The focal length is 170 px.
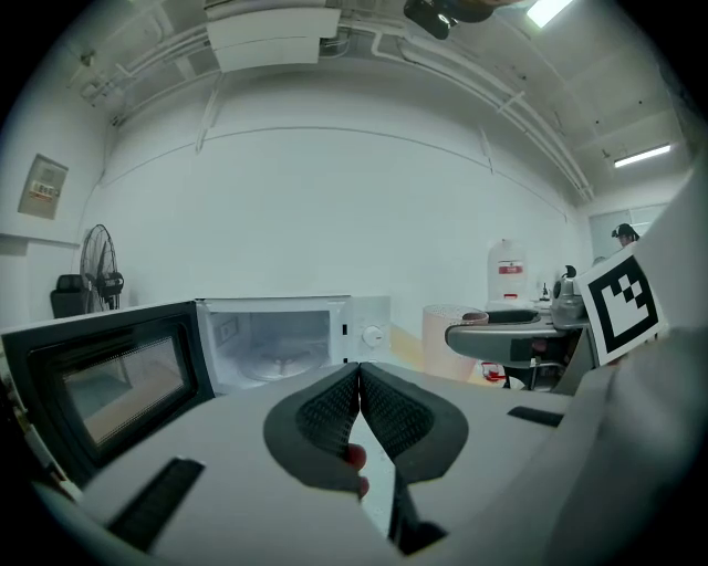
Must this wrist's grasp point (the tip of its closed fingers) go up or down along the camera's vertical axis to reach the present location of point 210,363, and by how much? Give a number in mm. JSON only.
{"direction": "down", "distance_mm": 130}

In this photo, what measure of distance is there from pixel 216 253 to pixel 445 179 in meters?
1.728

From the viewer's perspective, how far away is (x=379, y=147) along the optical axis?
1.025 meters

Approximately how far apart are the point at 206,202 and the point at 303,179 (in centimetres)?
67.0

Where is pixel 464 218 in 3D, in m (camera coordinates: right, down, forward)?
(0.876, -0.511, 1.153)

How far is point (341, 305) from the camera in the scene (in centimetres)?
34.1

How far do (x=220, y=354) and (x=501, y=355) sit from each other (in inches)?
21.12

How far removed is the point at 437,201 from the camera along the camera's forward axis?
110.6 centimetres

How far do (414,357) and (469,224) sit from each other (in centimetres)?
119.7

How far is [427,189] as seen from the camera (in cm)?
109.2

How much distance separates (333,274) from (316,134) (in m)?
1.018

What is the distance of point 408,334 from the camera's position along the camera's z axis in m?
0.806

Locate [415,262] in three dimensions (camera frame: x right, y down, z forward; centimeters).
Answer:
(40.3, -12.9, 107.0)

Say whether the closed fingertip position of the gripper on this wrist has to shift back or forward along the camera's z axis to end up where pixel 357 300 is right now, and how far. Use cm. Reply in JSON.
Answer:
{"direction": "forward", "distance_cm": 20.8}

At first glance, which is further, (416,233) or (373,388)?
(416,233)

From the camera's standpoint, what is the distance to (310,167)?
3.083 ft

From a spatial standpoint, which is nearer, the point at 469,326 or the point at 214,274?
the point at 469,326

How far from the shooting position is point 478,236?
1.181 m

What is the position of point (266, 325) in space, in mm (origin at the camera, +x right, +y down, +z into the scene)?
(-321, 159, 552)

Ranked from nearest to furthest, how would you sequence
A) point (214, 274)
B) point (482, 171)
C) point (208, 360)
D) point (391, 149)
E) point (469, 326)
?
point (469, 326) < point (208, 360) < point (214, 274) < point (391, 149) < point (482, 171)

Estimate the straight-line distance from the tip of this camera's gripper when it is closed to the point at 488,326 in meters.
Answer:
0.104

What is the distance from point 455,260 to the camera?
1.132 metres

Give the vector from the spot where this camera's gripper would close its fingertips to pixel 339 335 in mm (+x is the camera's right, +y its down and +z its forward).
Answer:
(-41, 60, 232)

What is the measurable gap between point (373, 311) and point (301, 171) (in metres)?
1.045

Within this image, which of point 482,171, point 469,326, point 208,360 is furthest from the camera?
point 482,171

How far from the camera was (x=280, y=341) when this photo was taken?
1.838 ft

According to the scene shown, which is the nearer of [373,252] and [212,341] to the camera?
[212,341]
